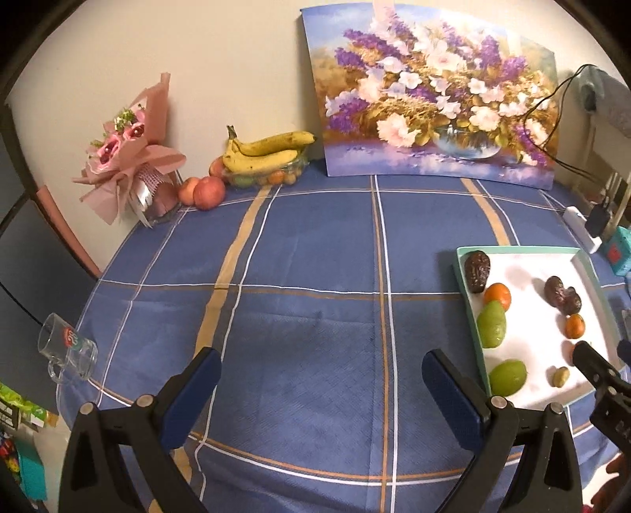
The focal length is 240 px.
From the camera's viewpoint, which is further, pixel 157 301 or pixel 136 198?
pixel 136 198

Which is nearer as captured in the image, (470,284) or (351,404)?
(351,404)

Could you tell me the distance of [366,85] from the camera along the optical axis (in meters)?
0.345

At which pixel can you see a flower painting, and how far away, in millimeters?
(429, 94), 332 millimeters

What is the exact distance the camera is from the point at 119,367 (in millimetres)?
266

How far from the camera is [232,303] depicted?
31.4 centimetres

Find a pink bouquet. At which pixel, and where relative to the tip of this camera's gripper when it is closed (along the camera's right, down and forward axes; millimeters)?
(130, 150), offset (-339, -263, 162)

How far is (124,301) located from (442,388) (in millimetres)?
504

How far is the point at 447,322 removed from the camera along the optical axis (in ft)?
0.827

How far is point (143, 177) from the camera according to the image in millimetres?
371

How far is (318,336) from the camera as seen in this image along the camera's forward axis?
0.880 ft

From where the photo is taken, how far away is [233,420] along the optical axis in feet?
0.713

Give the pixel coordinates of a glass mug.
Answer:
(66,347)

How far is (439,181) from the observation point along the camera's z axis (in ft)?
1.392

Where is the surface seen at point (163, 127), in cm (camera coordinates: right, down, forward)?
(-35.3, -34.0, 38.6)

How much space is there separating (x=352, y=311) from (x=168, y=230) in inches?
17.69

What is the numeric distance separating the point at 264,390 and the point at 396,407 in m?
0.139

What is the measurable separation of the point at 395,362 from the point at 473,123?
47.9 centimetres

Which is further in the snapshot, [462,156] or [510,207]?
[462,156]

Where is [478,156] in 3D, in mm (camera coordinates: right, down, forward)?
(341, -259, 387)
